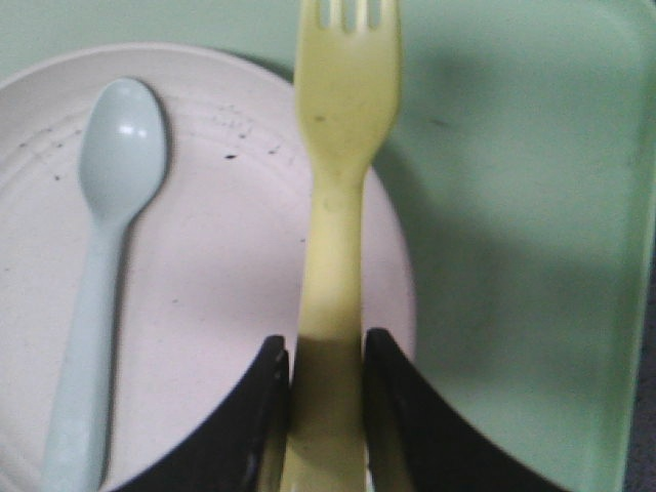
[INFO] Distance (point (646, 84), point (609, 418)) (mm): 129
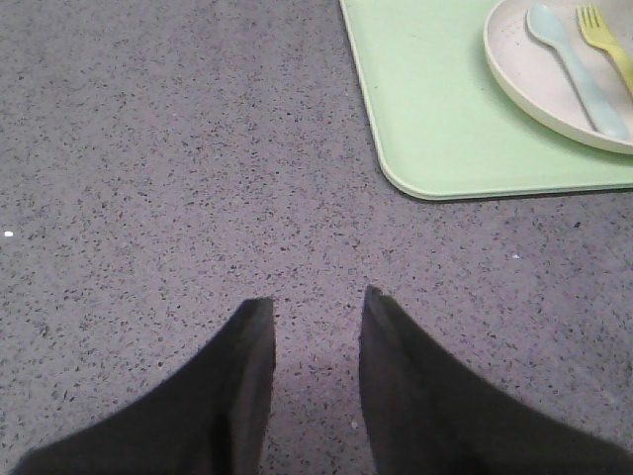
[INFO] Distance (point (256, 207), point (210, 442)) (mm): 252
